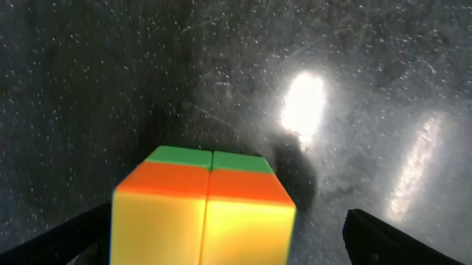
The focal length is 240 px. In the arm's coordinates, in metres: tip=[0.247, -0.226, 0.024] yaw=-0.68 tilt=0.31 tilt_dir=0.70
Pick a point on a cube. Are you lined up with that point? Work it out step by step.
Cube: pixel (251, 210)
Spot straight below the gripper: (235, 208)
Offset right in the image ≈ 0.003 m
Offset up in the image ≈ 0.014 m
Image right, in the arm's axes = (cos(yaw), sin(yaw)) = (cos(-0.68), sin(-0.68)) = (0.778, -0.629)
Image up, in the arm's axes = (-sin(yaw), cos(yaw)) = (0.629, 0.778)
Move = offset right × image right + offset up × image up = 0.003 × (0.778, -0.629) + 0.014 × (0.629, 0.778) = (0.011, 0.009) m
New position = tip + move = (0.247, -0.226) + (0.011, 0.009) = (0.258, -0.217) m
Distance to move = √(0.011² + 0.009²) = 0.014 m
Lined up (within 0.02 m)? 0.014 < 0.02, so yes
